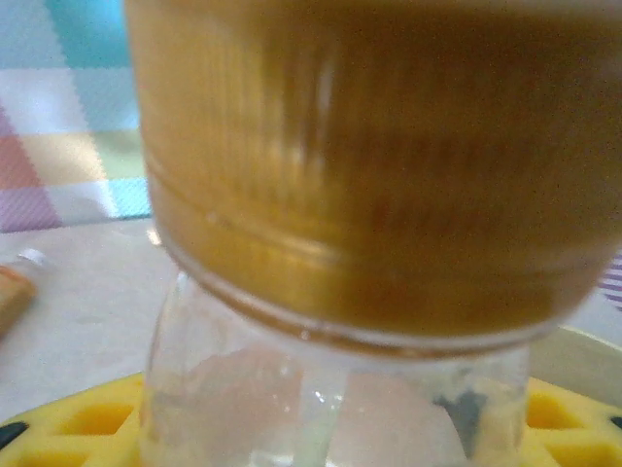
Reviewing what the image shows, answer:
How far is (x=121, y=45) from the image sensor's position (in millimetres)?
457

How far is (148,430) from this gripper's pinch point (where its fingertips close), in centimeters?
4.2

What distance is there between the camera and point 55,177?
0.562 metres

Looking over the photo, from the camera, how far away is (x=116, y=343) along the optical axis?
49.8cm

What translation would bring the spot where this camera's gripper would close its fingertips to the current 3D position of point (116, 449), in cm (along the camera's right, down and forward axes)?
(-2.9, -0.4, -3.7)

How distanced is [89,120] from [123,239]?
0.192 metres

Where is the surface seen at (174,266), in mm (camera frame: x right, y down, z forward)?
(-205, 48, 592)

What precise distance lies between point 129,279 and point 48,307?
0.108 meters

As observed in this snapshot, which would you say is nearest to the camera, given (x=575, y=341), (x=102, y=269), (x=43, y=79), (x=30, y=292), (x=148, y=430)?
(x=148, y=430)

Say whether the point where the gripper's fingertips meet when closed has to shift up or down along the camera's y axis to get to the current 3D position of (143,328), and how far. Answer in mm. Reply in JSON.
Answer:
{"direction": "down", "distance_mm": 92}

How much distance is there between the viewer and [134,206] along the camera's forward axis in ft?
2.101

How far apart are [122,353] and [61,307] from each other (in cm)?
11.8

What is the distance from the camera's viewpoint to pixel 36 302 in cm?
52.4

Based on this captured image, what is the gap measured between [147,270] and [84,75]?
27.8 cm

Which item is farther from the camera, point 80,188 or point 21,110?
point 80,188

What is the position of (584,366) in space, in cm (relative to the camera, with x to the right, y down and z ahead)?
(18.0, 8.5, 24.5)

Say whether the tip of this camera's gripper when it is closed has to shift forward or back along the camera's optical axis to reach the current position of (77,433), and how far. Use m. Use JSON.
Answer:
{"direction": "back", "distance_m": 0.028}

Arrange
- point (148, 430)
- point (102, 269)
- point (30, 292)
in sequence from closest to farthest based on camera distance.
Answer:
point (148, 430) < point (30, 292) < point (102, 269)

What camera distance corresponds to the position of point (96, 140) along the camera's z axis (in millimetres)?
538

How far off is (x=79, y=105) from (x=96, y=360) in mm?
331

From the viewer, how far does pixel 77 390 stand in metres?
0.454

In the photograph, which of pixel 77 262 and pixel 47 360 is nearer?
pixel 47 360

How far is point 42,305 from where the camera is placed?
0.522 metres

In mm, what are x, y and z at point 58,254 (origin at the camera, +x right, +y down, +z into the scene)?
(-380, 30, 580)

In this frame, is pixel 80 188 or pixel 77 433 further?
pixel 80 188

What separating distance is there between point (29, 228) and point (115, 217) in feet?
0.422

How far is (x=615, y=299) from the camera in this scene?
31.3 cm
